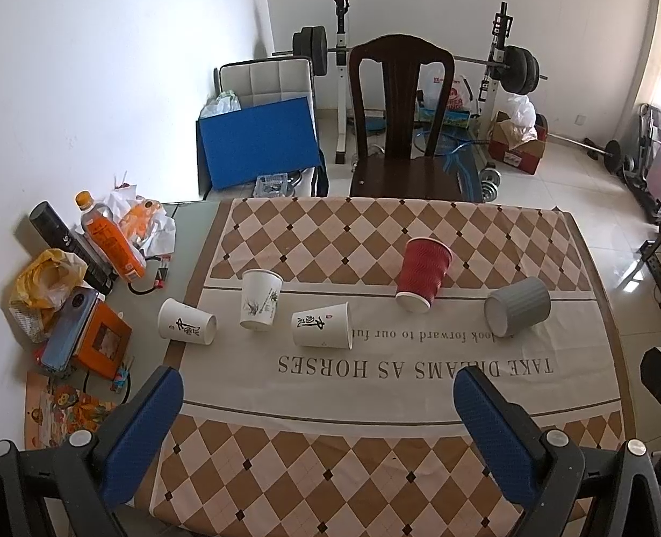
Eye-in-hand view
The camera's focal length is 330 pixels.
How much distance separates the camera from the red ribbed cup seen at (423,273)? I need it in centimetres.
It's 53.9 cm away.
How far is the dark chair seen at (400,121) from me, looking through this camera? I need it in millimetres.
It's 1241 mm away.
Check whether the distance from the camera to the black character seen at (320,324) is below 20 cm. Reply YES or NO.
NO
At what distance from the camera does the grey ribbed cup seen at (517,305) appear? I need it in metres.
0.477 m from the camera.
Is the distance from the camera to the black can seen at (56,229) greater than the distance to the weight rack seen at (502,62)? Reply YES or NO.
NO
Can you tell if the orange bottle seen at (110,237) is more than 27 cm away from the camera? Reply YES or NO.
YES
